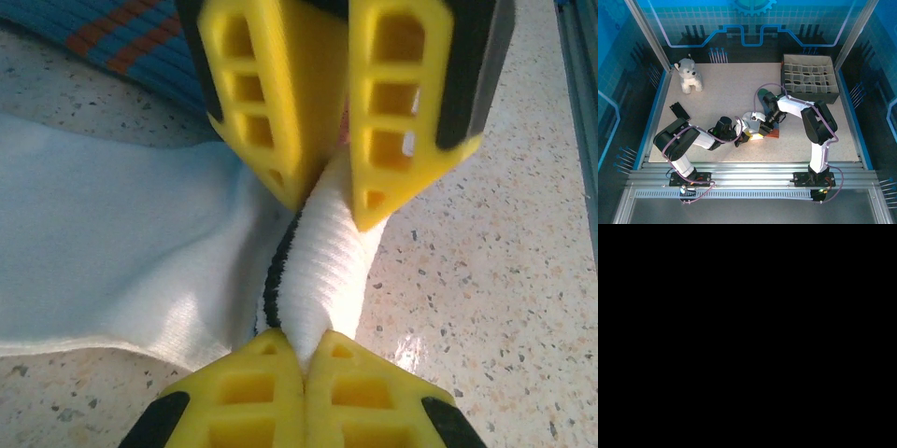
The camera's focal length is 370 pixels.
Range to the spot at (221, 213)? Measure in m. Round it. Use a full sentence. The camera depth at the spot at (221, 213) is 0.13 m.
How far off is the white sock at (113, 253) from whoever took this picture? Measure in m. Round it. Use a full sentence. From the lens, the white sock at (113, 253) is about 0.12 m away.
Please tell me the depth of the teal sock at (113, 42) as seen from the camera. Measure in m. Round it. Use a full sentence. The camera depth at the teal sock at (113, 42) is 0.16 m.
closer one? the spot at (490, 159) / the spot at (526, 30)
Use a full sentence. Between the spot at (490, 159) and the spot at (526, 30), the one closer to the camera is the spot at (490, 159).
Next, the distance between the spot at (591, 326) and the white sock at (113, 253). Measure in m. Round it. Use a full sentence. The 3D distance between the spot at (591, 326) and the white sock at (113, 253) comes to 0.20 m.
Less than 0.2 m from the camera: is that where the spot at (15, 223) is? yes
